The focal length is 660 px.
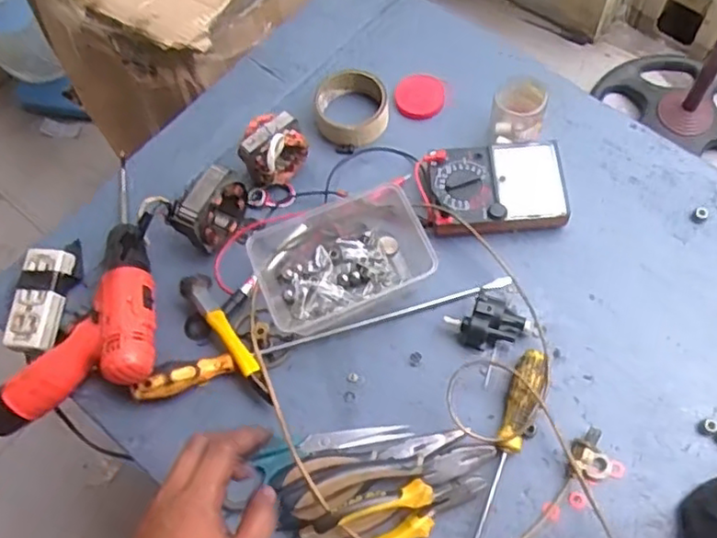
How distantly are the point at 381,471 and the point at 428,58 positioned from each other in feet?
1.71

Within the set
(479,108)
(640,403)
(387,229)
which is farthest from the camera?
(479,108)

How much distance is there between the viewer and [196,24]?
82.5cm

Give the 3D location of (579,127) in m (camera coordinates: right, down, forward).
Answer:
(0.264, -0.169, 0.768)

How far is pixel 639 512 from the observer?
0.60 m

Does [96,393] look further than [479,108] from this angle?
No

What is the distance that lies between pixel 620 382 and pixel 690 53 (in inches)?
64.12

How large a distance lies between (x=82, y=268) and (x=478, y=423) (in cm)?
47.2

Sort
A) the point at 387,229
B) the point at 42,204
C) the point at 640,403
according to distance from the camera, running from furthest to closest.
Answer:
the point at 42,204 → the point at 387,229 → the point at 640,403

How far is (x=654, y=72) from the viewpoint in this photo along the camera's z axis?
1922mm

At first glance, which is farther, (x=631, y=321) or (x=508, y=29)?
(x=508, y=29)

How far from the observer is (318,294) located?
692mm

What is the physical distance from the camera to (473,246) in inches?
28.79

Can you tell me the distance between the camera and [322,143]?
2.595ft

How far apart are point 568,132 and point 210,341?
0.47 m

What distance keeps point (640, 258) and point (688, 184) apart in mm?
115

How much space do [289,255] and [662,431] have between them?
42.6cm

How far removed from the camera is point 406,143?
79.9cm

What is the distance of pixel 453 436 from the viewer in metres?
0.64

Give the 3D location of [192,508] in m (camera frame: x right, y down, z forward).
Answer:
(-0.108, 0.156, 0.437)

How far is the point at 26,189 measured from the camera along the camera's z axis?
5.468 feet

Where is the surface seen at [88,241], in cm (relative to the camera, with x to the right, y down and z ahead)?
(-30.7, -3.2, 77.3)
